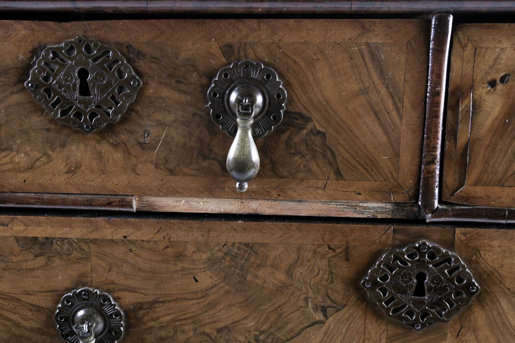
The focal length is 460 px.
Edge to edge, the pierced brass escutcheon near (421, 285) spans 3 in.
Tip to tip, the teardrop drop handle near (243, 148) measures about 2 in.
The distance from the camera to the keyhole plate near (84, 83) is 11 in.
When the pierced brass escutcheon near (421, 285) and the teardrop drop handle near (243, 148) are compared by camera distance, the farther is the pierced brass escutcheon.
